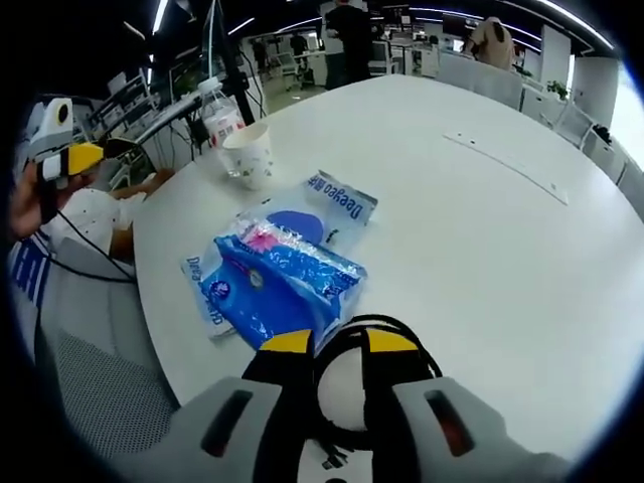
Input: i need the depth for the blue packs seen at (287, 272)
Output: about 6.6 in
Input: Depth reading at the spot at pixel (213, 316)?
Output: about 6.7 in
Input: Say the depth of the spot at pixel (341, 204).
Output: about 9.2 in
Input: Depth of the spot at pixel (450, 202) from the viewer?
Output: about 9.4 in
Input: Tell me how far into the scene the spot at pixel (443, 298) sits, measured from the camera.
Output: about 6.7 in
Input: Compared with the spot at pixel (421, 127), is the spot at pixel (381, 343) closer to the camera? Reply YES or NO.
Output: YES
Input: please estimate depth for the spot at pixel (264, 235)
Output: about 7.6 in
